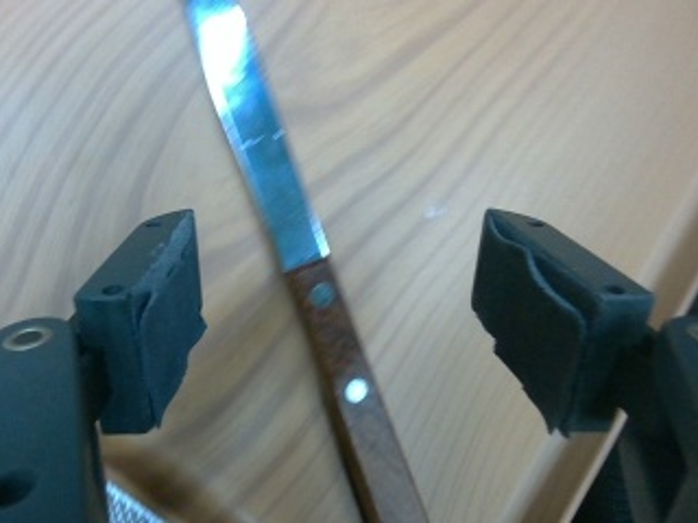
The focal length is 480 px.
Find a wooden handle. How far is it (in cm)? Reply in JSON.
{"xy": [367, 441], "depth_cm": 13.7}
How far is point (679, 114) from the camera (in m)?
0.180
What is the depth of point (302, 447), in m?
0.134
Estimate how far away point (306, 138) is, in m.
0.145
